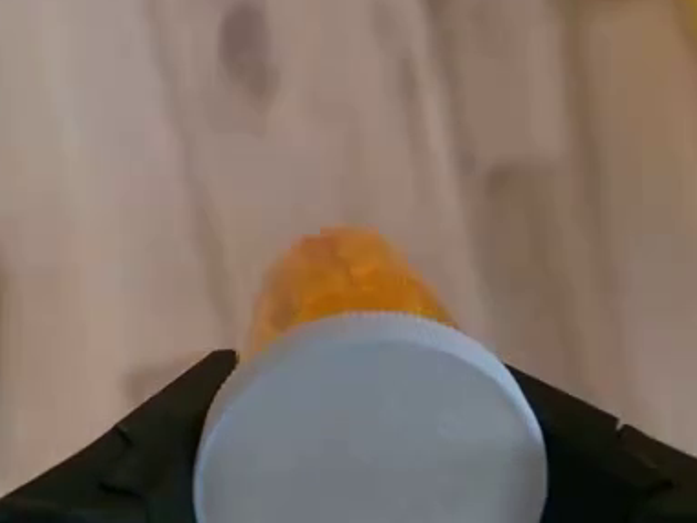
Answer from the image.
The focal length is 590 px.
Is it more than 0.04 m from the camera to pixel x=335, y=335? True or false?
True
What distance is pixel x=258, y=421 from the camera at? Report lengths in meters.
Around 0.070 m
Is pixel x=328, y=74 nearer the camera than pixel x=683, y=456, or is it the reverse?
Pixel x=683, y=456
How far into the scene is pixel x=138, y=121, counting from the camera? Report lengths in meters.
Around 0.199 m
Can you tell how far pixel x=297, y=370 is from the camera? Report lengths in meters.
Around 0.069 m
What's the depth to pixel x=401, y=355? Report lengths in meters.
Around 0.070 m
